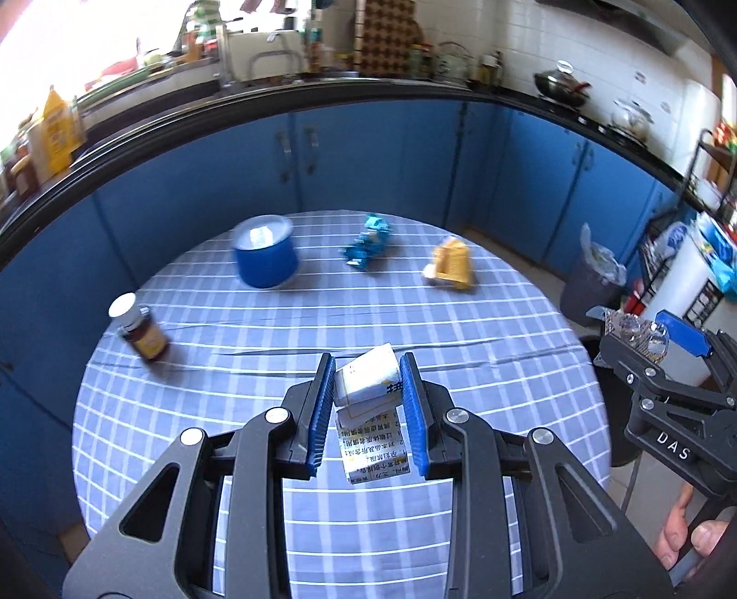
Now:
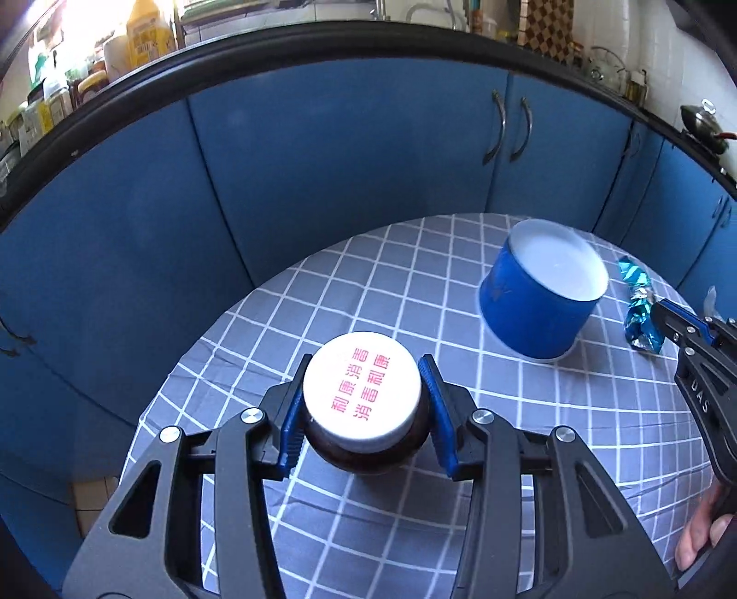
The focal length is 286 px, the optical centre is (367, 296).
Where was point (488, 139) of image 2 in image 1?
[282, 165]
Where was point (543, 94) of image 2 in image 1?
[330, 114]
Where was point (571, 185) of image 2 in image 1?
[393, 174]
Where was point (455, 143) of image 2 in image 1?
[255, 176]
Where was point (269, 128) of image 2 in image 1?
[138, 199]
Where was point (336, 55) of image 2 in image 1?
[165, 148]
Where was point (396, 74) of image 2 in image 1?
[202, 147]
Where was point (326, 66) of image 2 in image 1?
[161, 156]
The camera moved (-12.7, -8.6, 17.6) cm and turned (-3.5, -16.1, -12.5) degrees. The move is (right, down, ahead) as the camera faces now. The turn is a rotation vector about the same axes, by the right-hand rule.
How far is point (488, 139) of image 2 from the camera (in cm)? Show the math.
In image 1: (282, 165)
Lens distortion: too large to triangulate
Depth by eye ≈ 32.3 cm
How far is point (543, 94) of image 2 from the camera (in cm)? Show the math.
In image 1: (330, 114)
Lens distortion: too large to triangulate
Depth by eye ≈ 29.4 cm
